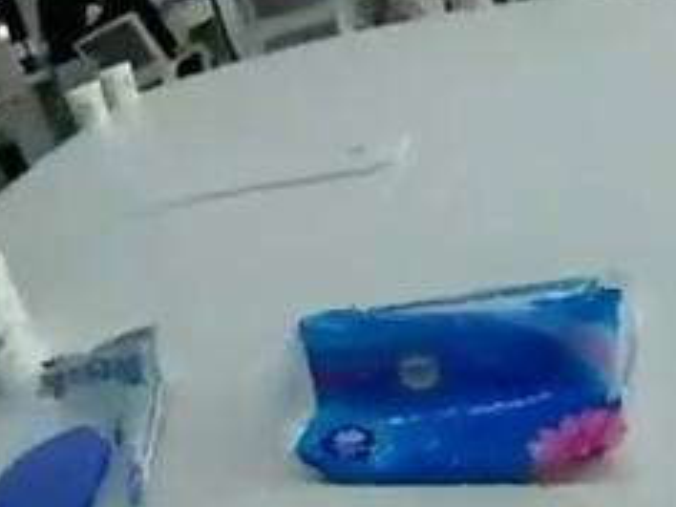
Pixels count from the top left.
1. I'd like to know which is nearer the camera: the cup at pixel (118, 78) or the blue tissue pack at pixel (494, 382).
blue tissue pack
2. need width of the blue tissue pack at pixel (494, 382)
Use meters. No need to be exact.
0.08
